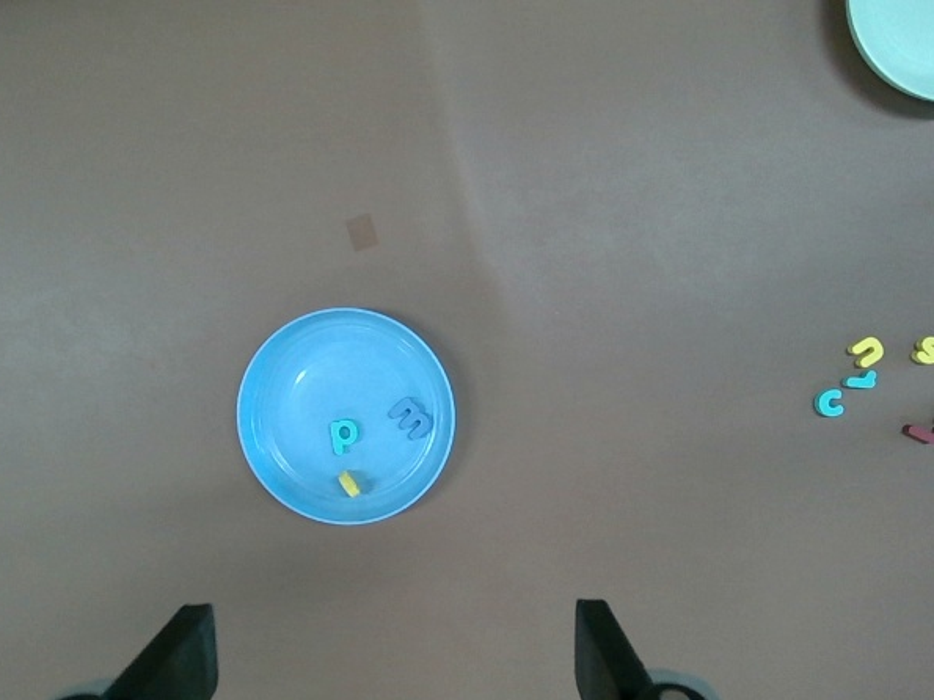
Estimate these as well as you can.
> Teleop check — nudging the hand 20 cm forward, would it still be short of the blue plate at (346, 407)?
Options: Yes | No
Yes
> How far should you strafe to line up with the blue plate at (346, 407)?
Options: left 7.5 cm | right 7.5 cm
left 7.5 cm
